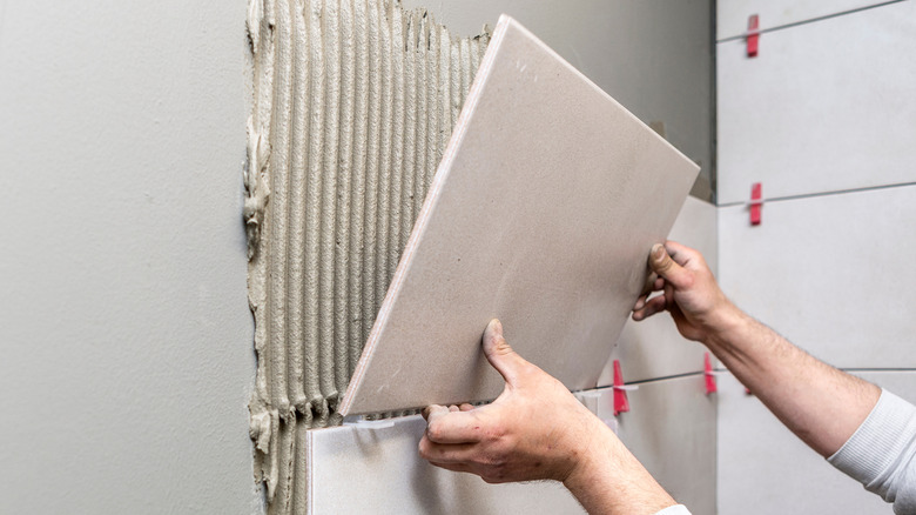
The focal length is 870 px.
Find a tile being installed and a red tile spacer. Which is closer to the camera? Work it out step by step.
Tile being installed: at (524, 235), depth ≈ 71.3 cm
Red tile spacer: at (619, 390), depth ≈ 107.9 cm
Comparison: 71.3 < 107.9
Closer to the camera: tile being installed
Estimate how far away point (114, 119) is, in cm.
60.8
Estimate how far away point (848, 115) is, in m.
1.282
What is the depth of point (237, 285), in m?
0.671
